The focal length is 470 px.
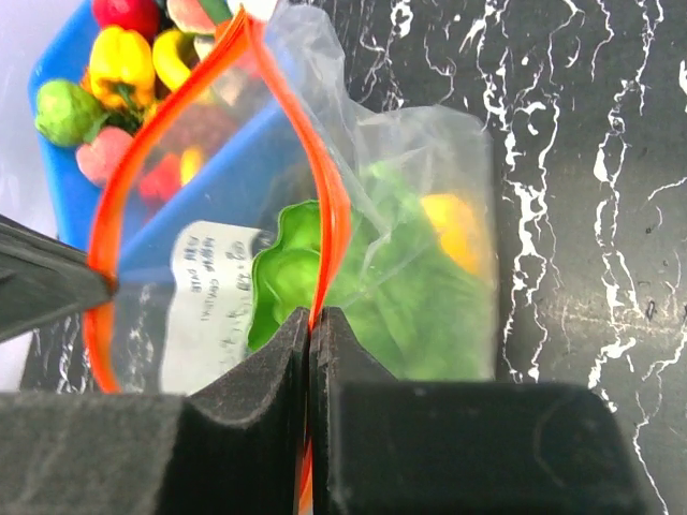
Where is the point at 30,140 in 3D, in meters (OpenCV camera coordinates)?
(-0.492, -0.185, 0.722)

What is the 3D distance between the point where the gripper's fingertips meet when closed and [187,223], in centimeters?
7.5

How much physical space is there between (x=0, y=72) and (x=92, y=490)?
871mm

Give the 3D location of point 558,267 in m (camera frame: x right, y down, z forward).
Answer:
(0.165, 0.008, 0.358)

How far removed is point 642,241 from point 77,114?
572 millimetres

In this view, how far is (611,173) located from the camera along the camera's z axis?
0.35 m

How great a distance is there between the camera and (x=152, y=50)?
0.55 metres

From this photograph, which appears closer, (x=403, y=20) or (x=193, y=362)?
(x=193, y=362)

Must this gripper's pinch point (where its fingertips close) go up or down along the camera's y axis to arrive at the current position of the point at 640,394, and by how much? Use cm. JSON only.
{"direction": "down", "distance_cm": 7.4}

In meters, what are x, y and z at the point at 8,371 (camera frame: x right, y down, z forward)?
(-0.516, 0.176, 0.702)

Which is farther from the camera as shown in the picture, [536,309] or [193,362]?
[536,309]

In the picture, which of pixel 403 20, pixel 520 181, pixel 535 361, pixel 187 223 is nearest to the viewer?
pixel 187 223

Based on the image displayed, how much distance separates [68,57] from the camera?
61.3 centimetres

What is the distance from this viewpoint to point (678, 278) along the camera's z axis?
0.32m

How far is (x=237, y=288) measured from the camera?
0.651 feet

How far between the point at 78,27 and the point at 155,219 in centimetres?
56.6

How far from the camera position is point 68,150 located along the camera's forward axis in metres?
0.56

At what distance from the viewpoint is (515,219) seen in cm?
38.3

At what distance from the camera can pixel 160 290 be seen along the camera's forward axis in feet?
0.63

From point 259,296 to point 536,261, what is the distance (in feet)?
0.83

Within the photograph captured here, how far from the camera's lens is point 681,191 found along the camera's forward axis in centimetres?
33.0

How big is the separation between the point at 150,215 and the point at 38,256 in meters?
0.04

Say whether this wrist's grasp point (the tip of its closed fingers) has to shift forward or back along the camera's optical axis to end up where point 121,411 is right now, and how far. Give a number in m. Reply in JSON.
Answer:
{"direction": "back", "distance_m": 0.117}

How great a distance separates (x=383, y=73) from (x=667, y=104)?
0.26 metres

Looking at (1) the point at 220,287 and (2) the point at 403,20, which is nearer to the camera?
(1) the point at 220,287

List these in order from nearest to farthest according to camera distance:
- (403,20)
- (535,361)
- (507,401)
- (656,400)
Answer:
(507,401), (656,400), (535,361), (403,20)

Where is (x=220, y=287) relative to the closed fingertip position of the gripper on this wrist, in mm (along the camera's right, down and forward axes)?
(-42, -6, 48)
